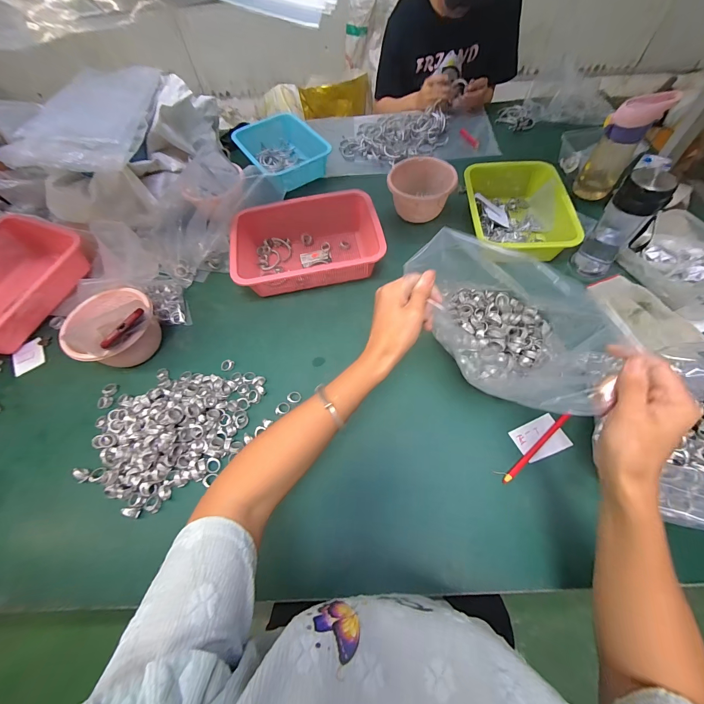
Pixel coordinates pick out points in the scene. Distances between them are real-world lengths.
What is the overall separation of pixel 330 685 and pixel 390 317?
28.5cm

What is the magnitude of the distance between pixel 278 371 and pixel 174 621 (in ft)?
1.283

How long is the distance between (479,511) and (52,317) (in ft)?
2.864

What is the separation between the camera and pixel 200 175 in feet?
2.256

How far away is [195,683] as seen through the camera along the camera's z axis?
181 mm

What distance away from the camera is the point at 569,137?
77.2cm

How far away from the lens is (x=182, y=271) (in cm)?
68.7

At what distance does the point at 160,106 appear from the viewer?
69.9cm

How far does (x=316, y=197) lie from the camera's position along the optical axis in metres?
0.708

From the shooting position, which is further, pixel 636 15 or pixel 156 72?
pixel 636 15

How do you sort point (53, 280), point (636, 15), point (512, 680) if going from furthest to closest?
1. point (636, 15)
2. point (53, 280)
3. point (512, 680)

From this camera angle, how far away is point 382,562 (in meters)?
0.424

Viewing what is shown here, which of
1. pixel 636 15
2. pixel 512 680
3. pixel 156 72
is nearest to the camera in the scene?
pixel 512 680

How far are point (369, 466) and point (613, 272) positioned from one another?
620mm

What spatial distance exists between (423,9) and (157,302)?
1130 mm

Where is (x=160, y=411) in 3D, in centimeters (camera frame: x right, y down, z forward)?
(-30.0, 9.4, 49.0)

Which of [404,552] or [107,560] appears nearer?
[404,552]

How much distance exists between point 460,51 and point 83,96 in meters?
1.056

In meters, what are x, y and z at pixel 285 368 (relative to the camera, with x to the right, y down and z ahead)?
(-0.123, 0.030, 0.575)

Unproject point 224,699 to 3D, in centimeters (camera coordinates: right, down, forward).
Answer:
(-7.6, 20.6, 18.6)

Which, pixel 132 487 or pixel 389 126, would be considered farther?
pixel 389 126

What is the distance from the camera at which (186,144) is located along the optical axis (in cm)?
77.7

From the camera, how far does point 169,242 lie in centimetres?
66.8
